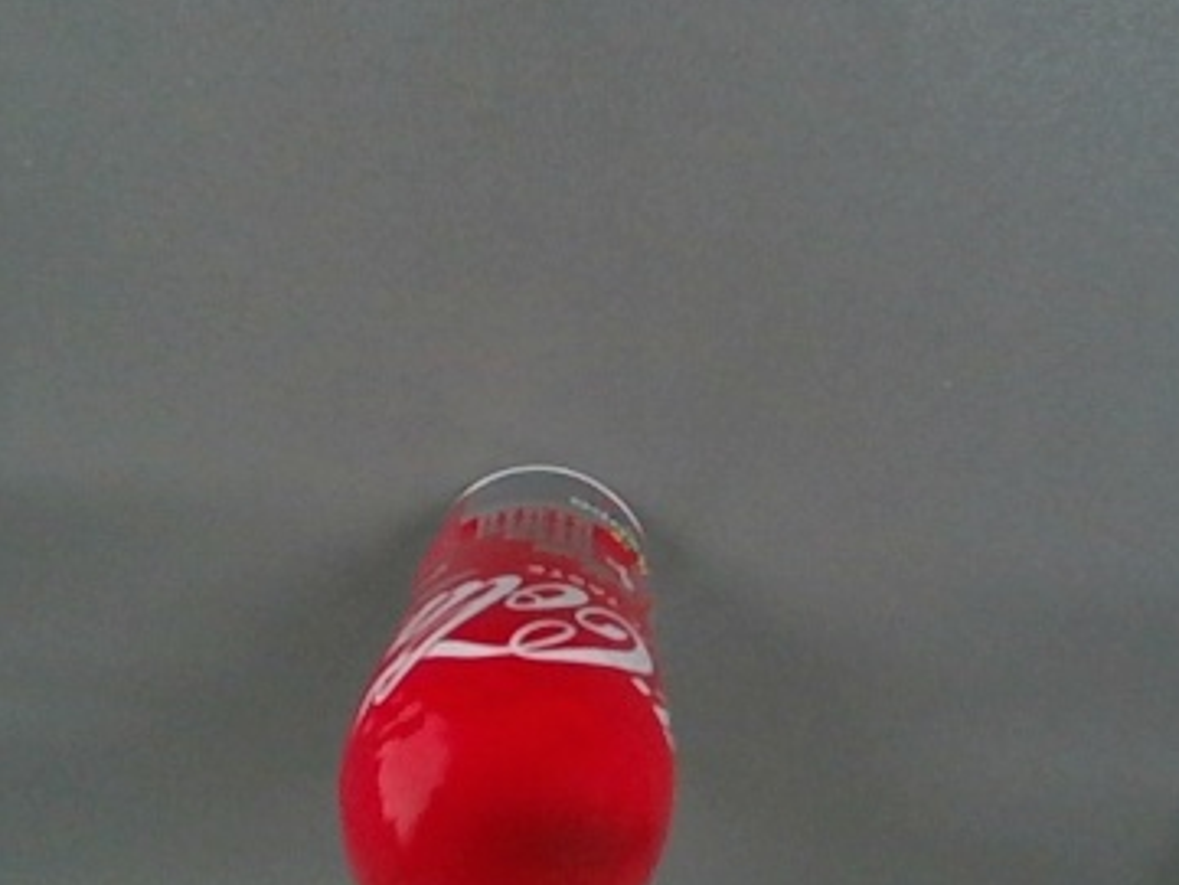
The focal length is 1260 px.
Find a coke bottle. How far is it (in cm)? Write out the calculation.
Pixel: (507, 759)
Opposite edges: (352, 857), (648, 877)
Size in pixels = √((648 - 352)² + (877 - 857)²) = 297 px
Physical size ≈ 4.1 cm
Distance = focal length × physical size / size in pixels = 1260 × 4.1 / 297 = 17.4 cm
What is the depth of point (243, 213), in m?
0.278
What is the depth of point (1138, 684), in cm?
30.9
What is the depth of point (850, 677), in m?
0.308
